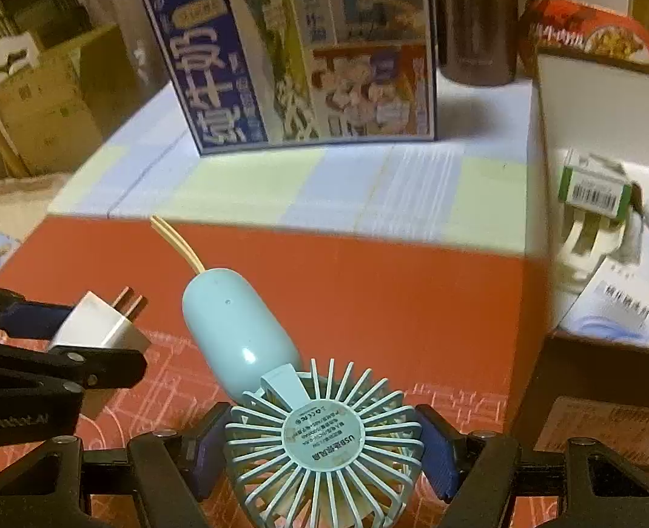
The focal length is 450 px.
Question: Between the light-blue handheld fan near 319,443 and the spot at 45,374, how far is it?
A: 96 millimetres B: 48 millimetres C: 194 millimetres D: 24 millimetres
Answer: A: 96 millimetres

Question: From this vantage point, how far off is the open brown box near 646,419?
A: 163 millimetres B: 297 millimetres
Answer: A: 163 millimetres

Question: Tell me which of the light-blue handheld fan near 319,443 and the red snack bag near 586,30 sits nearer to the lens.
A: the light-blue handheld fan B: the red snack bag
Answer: A: the light-blue handheld fan

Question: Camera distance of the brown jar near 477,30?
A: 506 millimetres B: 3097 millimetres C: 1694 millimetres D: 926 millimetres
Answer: A: 506 millimetres

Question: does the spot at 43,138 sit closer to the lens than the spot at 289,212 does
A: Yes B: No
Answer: B: No

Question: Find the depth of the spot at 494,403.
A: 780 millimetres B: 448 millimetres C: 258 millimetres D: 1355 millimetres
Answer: C: 258 millimetres

